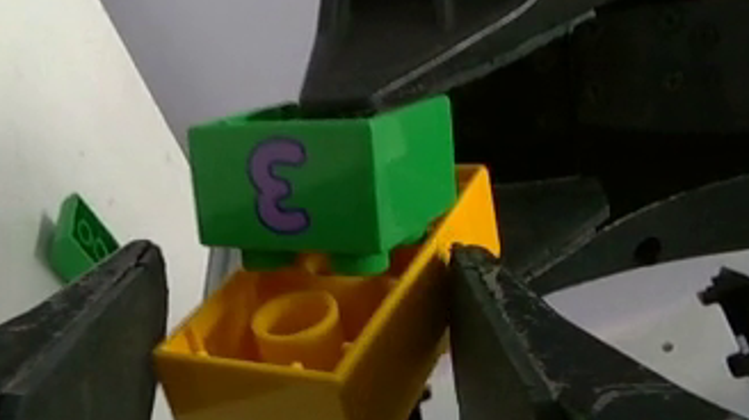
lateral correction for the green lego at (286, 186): Left: 0.2 centimetres.
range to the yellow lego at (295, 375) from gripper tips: 3.2 centimetres.
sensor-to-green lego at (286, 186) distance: 13.3 centimetres.
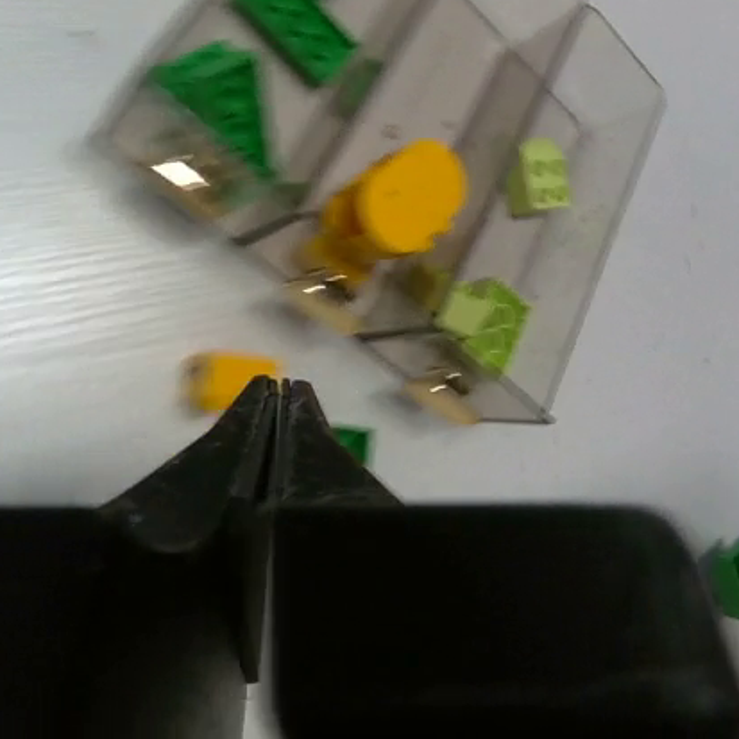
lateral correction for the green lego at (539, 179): Right: 14.1 centimetres.
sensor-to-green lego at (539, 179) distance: 41.0 centimetres.
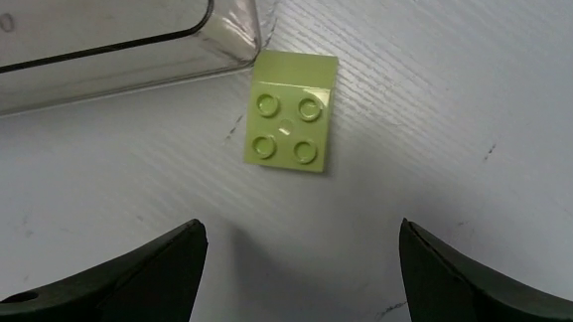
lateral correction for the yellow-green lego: Left: 0.4 centimetres.
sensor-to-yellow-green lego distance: 14.8 centimetres.
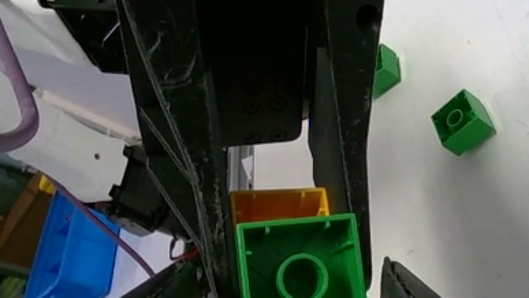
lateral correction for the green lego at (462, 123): Right: 10.9 centimetres.
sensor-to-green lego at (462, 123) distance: 36.9 centimetres.
